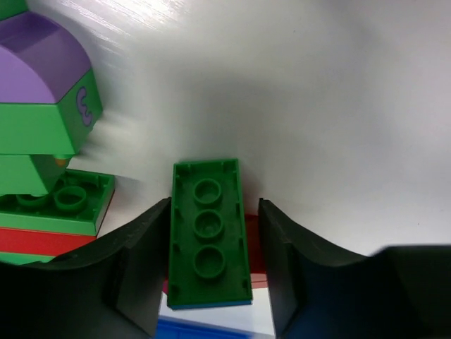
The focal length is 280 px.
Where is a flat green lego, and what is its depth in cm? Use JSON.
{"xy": [209, 236], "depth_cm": 11.2}
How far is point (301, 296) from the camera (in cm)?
6.9
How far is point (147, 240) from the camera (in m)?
0.101
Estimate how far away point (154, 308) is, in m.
0.111
